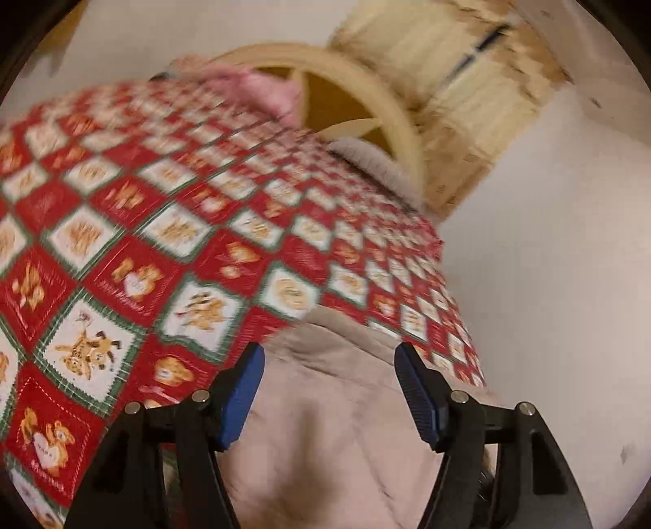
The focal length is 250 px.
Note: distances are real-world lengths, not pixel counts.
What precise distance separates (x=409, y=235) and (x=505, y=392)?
45.02 inches

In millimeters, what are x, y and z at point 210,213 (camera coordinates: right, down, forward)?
(-174, -97, 333)

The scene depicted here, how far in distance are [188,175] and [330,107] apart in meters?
1.320

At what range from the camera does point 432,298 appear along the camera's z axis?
694 mm

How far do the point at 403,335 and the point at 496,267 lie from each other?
1628 mm

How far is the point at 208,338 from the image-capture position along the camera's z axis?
214mm

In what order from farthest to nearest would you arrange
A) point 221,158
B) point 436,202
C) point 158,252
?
point 436,202
point 221,158
point 158,252

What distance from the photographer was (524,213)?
1.489m

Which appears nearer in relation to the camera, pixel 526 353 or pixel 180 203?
pixel 180 203

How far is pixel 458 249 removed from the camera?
1904mm

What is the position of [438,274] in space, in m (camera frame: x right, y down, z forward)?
(0.440, -0.017, 0.926)

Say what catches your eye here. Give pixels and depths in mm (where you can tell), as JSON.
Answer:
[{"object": "bedspread", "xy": [162, 227], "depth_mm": 257}, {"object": "pale wall", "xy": [549, 243]}, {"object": "jacket", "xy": [325, 427]}]

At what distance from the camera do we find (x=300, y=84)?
3.910ft

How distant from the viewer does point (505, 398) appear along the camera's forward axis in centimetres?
108.6

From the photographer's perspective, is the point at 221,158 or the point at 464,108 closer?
the point at 221,158

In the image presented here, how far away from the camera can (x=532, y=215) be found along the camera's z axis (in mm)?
1408

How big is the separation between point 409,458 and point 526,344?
4.860 ft

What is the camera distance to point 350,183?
3.253ft
